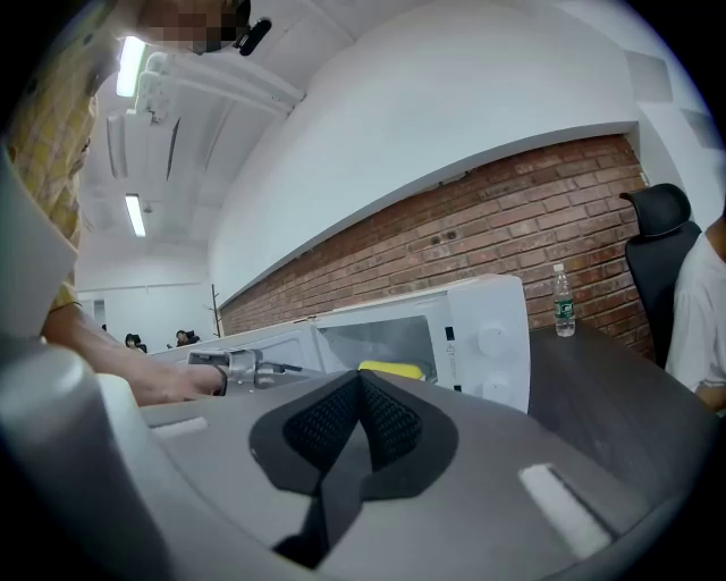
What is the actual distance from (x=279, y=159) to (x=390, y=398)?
1.699 metres

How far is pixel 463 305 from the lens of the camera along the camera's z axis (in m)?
0.204

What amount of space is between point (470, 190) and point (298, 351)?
83.4 centimetres

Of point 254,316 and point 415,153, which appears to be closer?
point 415,153

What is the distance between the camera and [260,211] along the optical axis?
134.5cm

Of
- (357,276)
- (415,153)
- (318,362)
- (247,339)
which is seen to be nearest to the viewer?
(247,339)

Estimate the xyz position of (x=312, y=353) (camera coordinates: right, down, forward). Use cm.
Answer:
(-12.8, 16.3, 40.4)

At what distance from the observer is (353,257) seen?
94.9 centimetres

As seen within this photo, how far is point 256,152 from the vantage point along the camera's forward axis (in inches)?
56.54

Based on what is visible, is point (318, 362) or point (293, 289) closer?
point (318, 362)

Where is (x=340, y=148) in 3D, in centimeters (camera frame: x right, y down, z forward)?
(-12.4, -76.2, 77.5)

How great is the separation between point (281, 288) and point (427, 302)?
1.420 meters

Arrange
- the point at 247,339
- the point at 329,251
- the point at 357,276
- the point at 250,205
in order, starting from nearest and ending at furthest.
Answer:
the point at 247,339 < the point at 357,276 < the point at 329,251 < the point at 250,205

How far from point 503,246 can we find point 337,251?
0.839m

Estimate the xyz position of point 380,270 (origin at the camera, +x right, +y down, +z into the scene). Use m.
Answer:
(0.085, -0.089, 0.858)

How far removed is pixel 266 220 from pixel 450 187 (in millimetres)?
1369

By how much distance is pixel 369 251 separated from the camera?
2.909 ft

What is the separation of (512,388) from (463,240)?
1.979ft

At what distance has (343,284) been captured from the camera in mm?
1010

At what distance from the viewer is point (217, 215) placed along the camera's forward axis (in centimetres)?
256.8

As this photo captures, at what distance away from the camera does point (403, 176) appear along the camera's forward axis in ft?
2.008

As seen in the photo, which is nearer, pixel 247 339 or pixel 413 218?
pixel 247 339

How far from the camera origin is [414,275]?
2.489 feet
